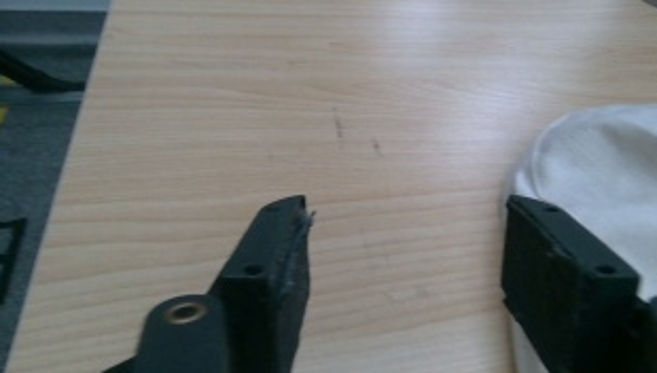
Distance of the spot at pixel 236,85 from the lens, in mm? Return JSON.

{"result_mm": 307}

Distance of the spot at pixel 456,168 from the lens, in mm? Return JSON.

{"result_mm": 271}

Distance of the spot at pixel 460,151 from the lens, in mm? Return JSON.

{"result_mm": 281}

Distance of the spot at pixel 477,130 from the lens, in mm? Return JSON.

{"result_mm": 297}

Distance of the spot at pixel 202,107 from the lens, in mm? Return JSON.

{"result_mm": 288}

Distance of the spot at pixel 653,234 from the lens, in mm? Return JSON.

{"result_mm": 229}

